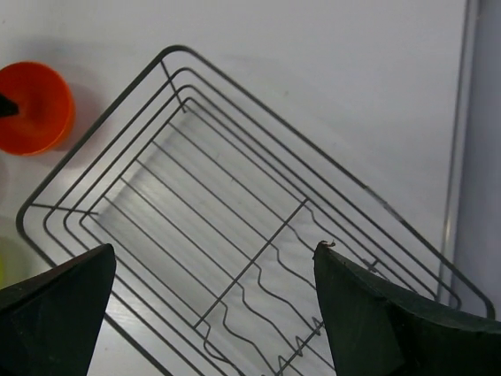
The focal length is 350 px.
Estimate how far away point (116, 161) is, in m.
0.45
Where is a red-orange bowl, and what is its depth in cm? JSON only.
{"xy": [42, 95], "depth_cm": 43.8}
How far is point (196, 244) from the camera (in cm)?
43.3
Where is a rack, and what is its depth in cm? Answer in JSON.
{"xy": [212, 198], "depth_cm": 43.8}
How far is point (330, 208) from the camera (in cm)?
42.5
